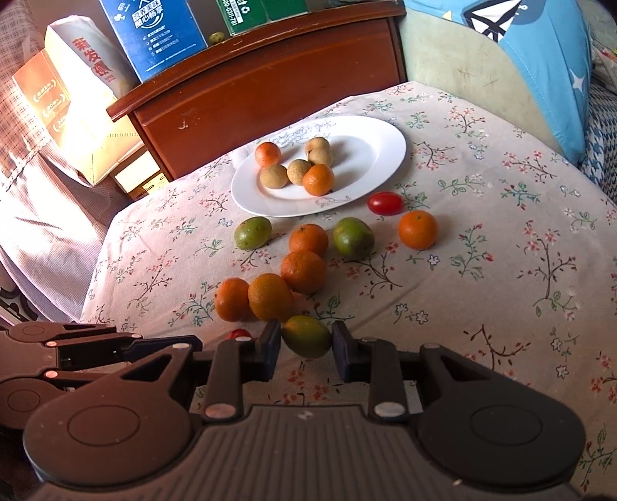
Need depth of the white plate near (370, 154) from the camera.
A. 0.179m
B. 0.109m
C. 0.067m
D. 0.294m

D.

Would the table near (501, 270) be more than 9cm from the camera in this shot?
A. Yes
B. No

A.

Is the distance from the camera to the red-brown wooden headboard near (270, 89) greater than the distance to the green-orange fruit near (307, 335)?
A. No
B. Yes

B.

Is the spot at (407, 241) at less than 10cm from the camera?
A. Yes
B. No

B.

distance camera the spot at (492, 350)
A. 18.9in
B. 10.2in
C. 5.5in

C.

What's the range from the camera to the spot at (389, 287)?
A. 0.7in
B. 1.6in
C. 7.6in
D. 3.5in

C.

